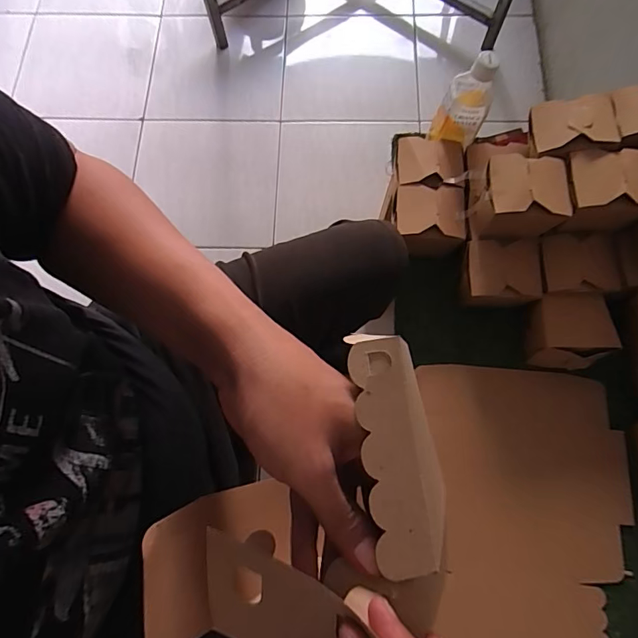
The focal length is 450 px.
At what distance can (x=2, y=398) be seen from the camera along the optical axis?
0.224 meters

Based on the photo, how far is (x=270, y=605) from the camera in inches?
9.95

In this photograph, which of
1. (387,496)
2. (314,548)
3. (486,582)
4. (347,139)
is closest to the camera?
(387,496)

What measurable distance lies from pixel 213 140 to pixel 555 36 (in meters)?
1.117

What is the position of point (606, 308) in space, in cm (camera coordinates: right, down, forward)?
(38.5, -1.5, 59.9)

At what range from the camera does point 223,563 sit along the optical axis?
0.844 ft

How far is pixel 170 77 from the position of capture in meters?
1.439

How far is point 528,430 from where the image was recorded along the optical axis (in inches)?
24.99

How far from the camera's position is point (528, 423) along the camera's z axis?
0.637 meters

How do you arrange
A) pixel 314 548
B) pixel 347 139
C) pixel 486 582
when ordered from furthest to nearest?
pixel 347 139, pixel 486 582, pixel 314 548

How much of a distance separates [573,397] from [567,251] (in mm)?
208

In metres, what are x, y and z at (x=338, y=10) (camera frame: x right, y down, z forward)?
(0.069, -1.052, 1.503)

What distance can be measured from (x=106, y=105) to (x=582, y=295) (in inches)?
54.91

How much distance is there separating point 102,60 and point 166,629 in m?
1.654

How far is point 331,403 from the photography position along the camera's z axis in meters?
0.242

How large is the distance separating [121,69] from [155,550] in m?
1.564

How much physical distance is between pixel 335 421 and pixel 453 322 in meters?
0.494

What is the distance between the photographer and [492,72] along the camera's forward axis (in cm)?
56.7

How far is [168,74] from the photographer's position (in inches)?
56.71

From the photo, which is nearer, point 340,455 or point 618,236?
point 340,455

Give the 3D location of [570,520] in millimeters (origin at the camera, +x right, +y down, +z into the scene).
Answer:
(330, 262, 597)

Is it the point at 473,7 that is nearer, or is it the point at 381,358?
the point at 381,358

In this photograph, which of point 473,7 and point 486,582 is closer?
point 486,582
